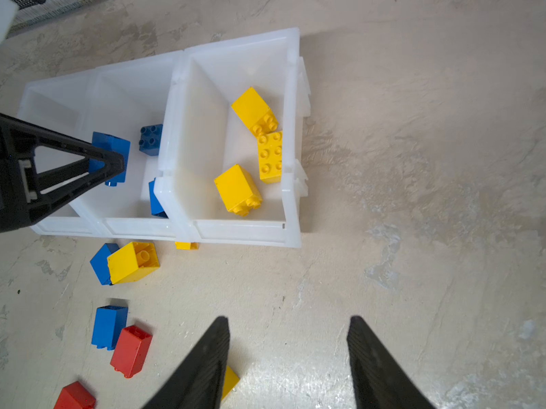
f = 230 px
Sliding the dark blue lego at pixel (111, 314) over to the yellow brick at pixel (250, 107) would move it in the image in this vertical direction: up.
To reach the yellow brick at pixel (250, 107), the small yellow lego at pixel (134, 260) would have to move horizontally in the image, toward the right.
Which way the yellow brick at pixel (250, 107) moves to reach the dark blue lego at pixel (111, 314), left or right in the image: left.
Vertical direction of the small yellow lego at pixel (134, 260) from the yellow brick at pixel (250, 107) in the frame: down
